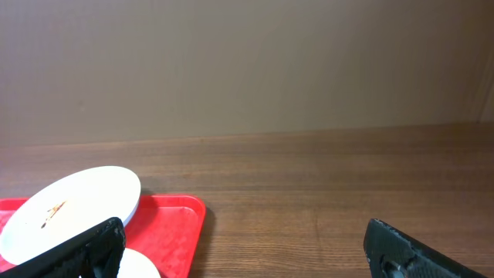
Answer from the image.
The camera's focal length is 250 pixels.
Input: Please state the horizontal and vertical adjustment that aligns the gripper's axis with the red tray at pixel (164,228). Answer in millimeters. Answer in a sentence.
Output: To line the gripper up with the red tray at pixel (164,228) in its own frame, it should move 116 mm to the left and 192 mm down.
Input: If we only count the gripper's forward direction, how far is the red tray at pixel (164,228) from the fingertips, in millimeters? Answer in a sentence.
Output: In the pointing direction, the distance still to close between the jaws and the red tray at pixel (164,228) is 196 mm.
